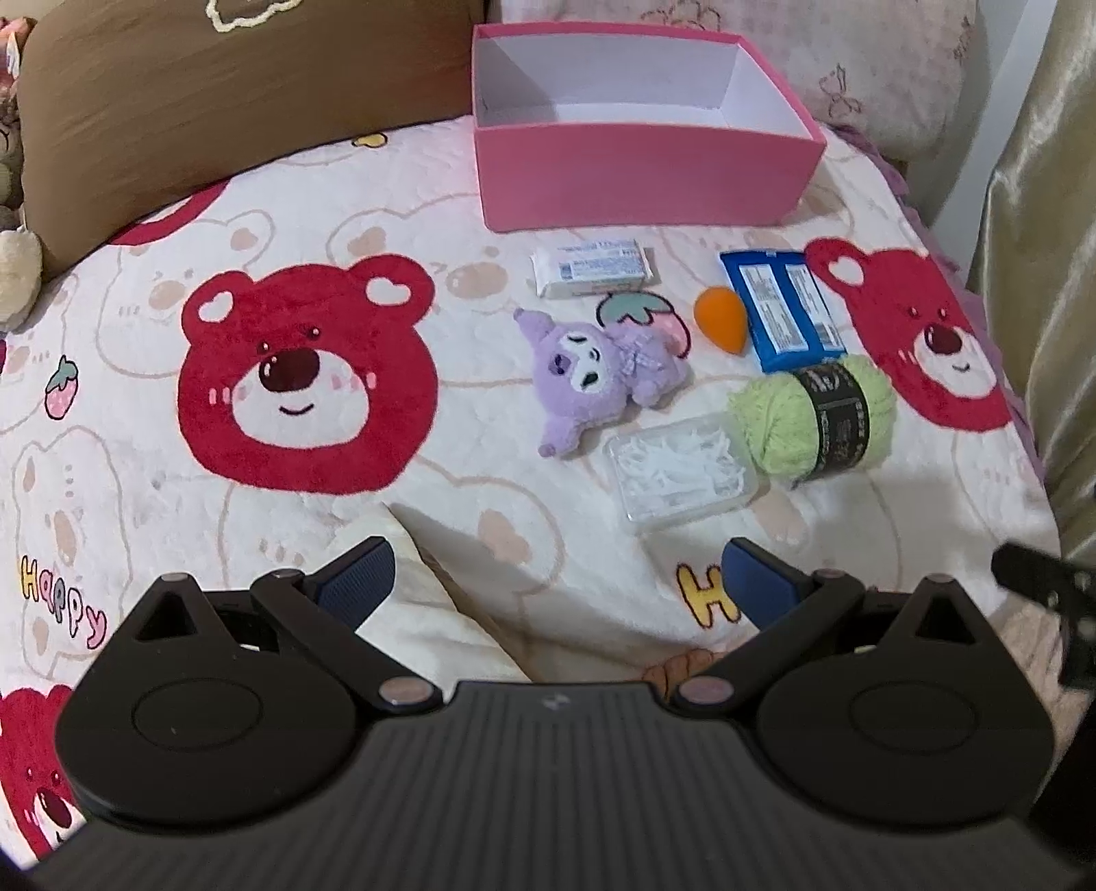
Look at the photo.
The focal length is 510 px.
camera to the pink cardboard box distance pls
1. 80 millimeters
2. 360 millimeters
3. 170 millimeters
2
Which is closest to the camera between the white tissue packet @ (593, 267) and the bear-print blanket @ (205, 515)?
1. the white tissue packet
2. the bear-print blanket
2
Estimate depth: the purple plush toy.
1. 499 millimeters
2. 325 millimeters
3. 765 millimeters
2
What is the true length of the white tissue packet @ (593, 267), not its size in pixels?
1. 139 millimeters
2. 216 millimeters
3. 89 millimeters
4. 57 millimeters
3
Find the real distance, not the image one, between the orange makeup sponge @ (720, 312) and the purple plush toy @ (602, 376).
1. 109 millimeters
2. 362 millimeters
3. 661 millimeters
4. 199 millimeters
1
